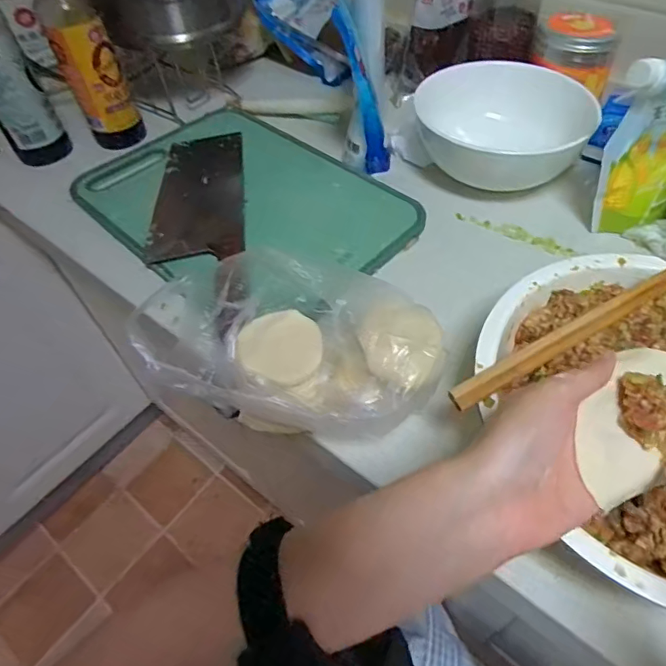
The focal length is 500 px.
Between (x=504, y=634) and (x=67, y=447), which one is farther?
(x=67, y=447)

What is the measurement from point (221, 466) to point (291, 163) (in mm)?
853

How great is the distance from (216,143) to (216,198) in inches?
3.80

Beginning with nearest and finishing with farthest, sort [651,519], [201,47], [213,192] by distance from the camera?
[651,519], [213,192], [201,47]

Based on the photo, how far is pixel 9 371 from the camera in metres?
0.84

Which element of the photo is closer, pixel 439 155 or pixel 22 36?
pixel 439 155

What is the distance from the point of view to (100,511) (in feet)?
3.75

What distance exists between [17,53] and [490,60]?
0.56 m

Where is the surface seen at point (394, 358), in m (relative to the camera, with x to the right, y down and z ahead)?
(0.042, 0.015, 0.330)

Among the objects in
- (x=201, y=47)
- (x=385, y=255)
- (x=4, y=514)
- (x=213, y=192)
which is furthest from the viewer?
(x=4, y=514)

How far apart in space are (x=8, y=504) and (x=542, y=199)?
3.367 feet

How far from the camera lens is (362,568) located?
0.787 feet

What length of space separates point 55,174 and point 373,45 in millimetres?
437

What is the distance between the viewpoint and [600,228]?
49.0 centimetres

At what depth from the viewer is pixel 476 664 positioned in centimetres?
52.0

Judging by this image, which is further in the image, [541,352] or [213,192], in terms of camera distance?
[213,192]

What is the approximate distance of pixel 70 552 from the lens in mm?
1099

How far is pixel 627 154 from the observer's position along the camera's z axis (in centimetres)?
43.2

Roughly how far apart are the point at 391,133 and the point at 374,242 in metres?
0.19

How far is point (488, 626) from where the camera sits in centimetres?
56.6

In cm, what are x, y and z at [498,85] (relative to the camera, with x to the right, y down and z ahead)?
(20.6, -30.7, 57.0)

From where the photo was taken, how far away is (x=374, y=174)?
0.57 metres

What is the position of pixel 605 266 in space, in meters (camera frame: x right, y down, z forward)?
(0.216, -0.054, 0.372)
